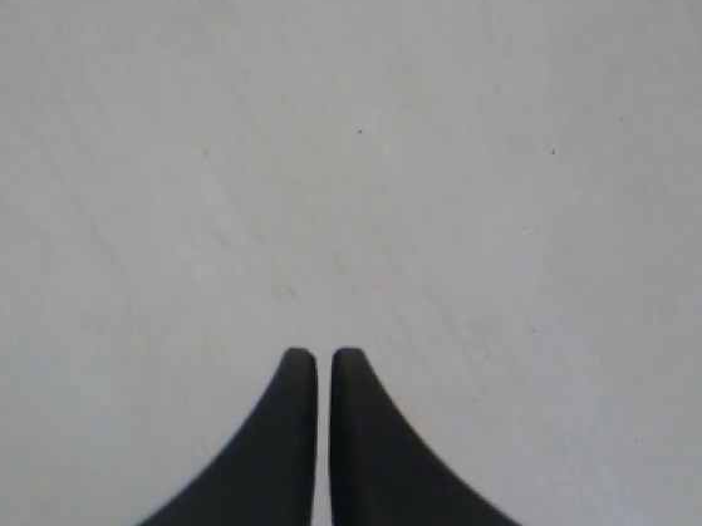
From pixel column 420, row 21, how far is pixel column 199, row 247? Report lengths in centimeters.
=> 8.6
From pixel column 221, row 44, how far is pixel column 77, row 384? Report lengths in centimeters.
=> 10.8
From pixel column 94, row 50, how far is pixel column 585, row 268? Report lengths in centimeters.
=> 14.7
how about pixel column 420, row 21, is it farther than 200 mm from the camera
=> No.
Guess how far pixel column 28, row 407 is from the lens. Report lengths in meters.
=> 0.186
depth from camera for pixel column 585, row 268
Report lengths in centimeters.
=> 18.0
